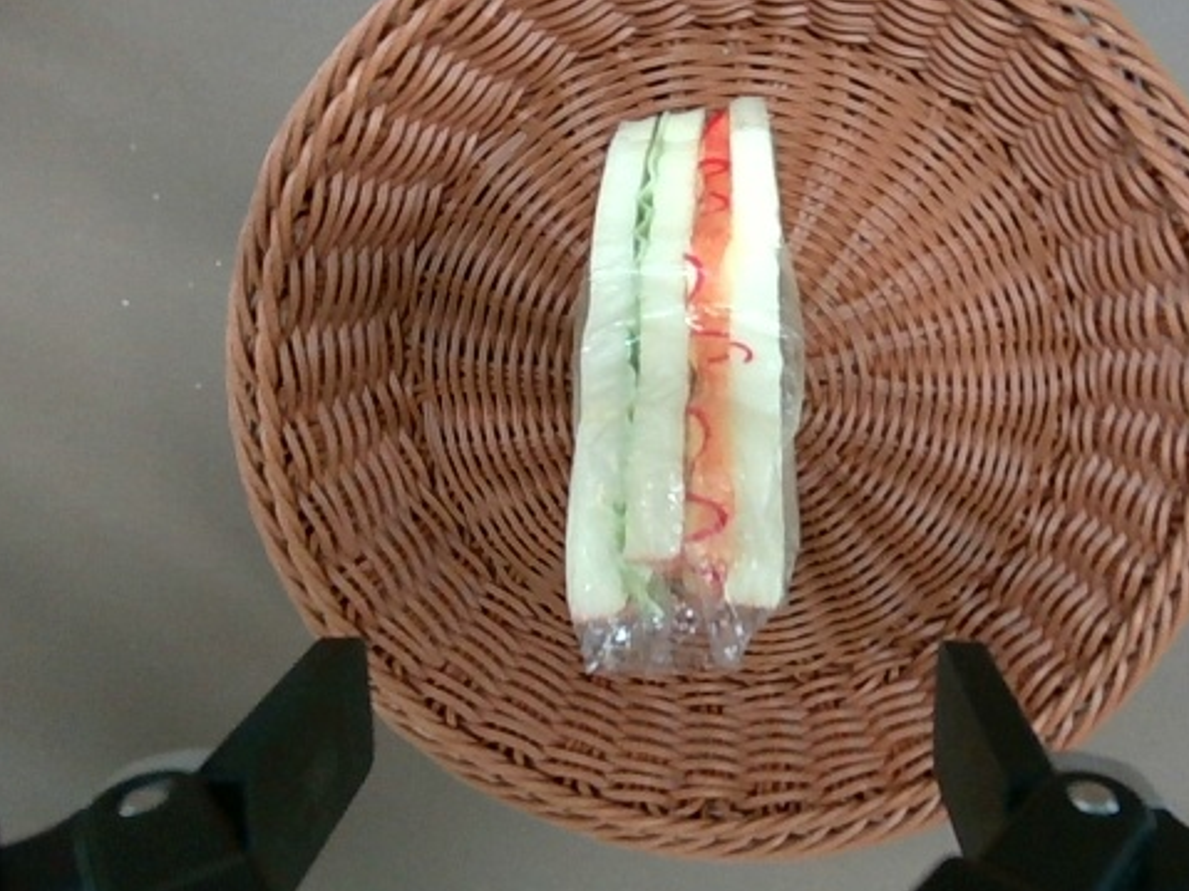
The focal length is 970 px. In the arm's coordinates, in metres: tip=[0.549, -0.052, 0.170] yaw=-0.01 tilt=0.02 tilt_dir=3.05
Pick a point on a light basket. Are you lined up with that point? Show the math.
Light basket: pixel (1048, 311)
Going straight down, the gripper lands at: (678, 559)
Offset right in the image ≈ 0.112 m
Offset up in the image ≈ 0.039 m
Image right, in the arm's axes = (cos(yaw), sin(yaw)) = (cos(-0.01), sin(-0.01)) = (1.000, -0.010)
Image up, in the arm's axes = (-sin(yaw), cos(yaw)) = (0.010, 1.000)
Move = offset right × image right + offset up × image up = 0.112 × (1.000, -0.010) + 0.039 × (0.010, 1.000) = (0.112, 0.038) m
Goal = tip + move = (0.549, -0.052) + (0.112, 0.038) = (0.661, -0.014) m
Distance to move = √(0.112² + 0.038²) = 0.118 m
Lined up (within 0.02 m)? 0.118 ≥ 0.02, so no
